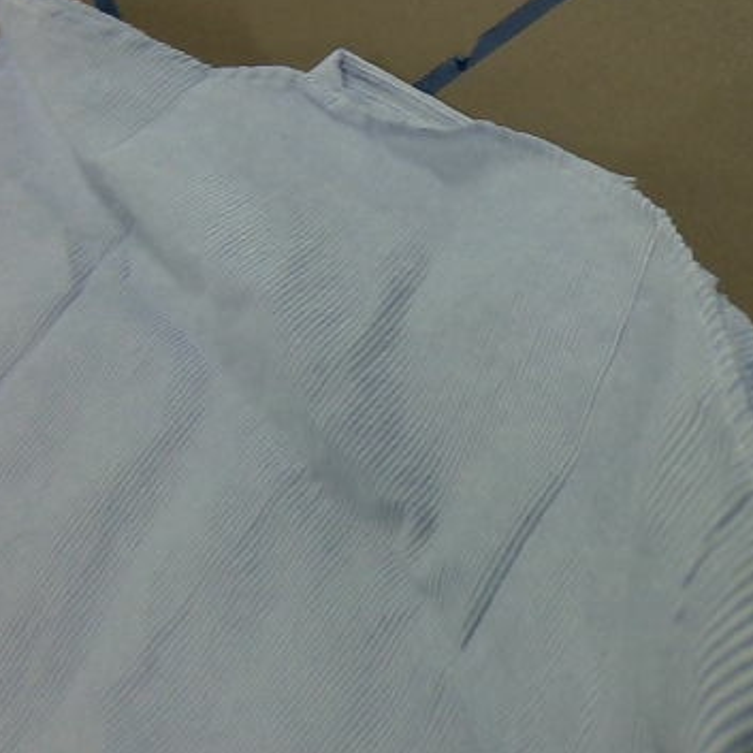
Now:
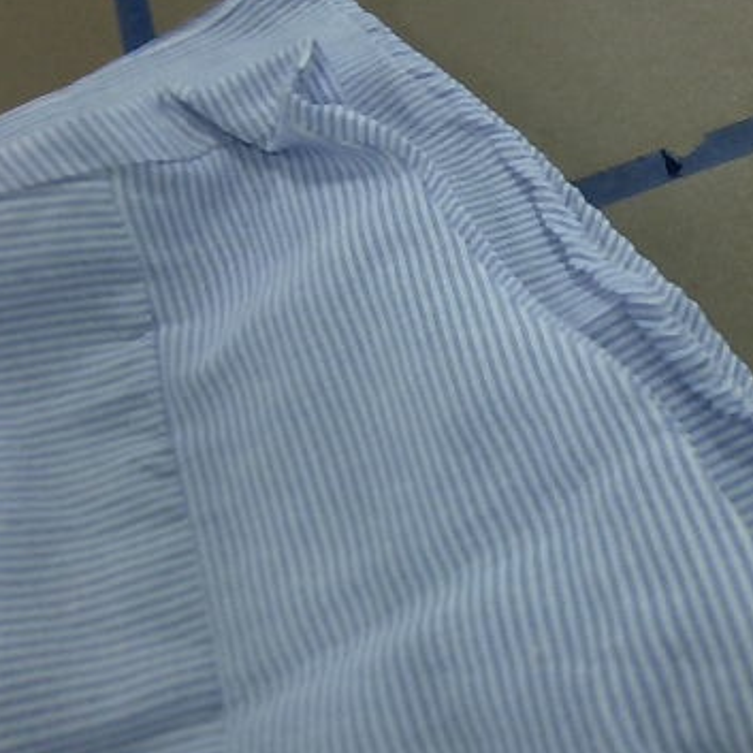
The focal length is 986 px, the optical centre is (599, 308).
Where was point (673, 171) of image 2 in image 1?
[461, 67]
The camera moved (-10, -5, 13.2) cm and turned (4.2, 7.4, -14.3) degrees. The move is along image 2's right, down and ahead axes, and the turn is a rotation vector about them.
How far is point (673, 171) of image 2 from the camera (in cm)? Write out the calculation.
Match in image 1: (461, 67)
Lens distortion: small
With the camera's turn undone = (461, 67) rotated by (-4.2, -7.4, 14.3) degrees = (389, 95)
Parallax in x = 389 - 673 = -284 px
Pixels from centre = 389 - 599 = -210 px
Depth = (focal length * move right - pixels from centre * move ahead) / parallax = (986 * (-10) - (-210) * 13.2) / (-284) = (-9860 - (-2772)) / (-284) = -7088 / (-284) = 25.0 cm
